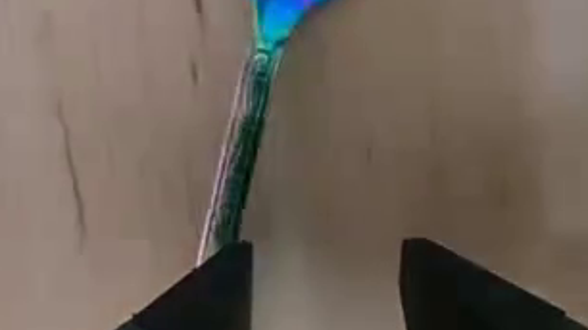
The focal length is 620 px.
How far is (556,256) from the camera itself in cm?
10.8

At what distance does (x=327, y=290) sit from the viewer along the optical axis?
11.4 cm

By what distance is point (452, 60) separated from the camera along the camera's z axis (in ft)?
0.338

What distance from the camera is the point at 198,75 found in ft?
0.355

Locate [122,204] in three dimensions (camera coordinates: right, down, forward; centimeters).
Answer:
(-3.2, 0.7, 11.5)

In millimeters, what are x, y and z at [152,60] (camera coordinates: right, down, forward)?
(-25, -18, 108)

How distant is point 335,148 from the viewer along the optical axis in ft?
0.355

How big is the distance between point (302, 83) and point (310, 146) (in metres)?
0.011

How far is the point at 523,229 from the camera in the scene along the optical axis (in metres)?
0.108

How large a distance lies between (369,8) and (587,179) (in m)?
0.046

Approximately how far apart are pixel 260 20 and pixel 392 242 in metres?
0.045

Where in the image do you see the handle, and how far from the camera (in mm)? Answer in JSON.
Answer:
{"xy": [237, 175], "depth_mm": 111}

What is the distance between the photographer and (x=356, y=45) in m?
0.104

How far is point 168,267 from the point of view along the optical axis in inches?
4.58

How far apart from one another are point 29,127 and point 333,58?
0.057 meters
